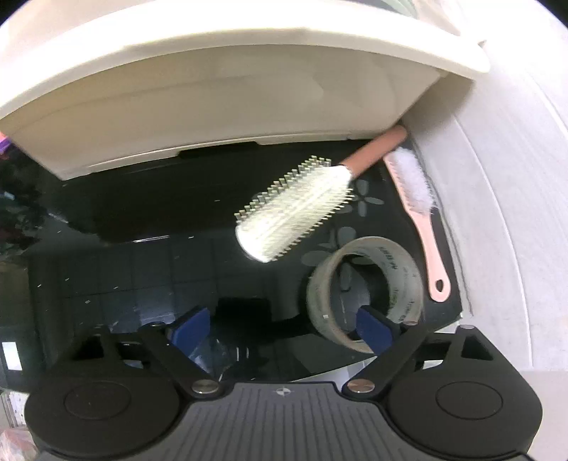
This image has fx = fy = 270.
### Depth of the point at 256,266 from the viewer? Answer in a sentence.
From the viewpoint of this photo, the point at 256,266 is 20.9 cm away.

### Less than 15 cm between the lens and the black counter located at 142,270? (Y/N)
N

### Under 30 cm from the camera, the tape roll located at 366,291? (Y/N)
Y

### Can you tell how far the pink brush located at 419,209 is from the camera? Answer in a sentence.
Along the camera's viewing axis, the pink brush located at 419,209 is 23.9 cm out.

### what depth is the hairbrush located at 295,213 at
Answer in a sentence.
The hairbrush located at 295,213 has a depth from the camera of 20.1 cm.

